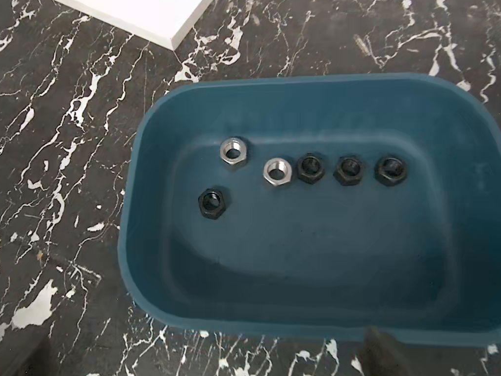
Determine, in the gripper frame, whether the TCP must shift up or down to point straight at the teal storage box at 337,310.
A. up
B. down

B. down

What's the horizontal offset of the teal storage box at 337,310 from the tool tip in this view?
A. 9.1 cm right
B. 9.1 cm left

A. 9.1 cm right

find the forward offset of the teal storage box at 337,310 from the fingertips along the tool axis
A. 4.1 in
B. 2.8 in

A. 4.1 in

